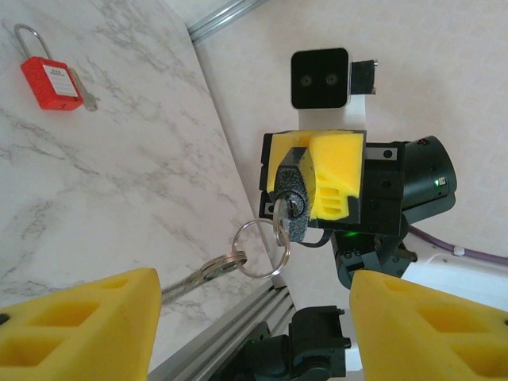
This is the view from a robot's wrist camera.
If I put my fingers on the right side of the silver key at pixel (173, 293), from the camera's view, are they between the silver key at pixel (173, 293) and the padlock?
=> no
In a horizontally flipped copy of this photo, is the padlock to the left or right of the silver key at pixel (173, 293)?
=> right
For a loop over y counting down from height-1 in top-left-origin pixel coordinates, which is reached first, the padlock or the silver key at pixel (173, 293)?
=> the silver key
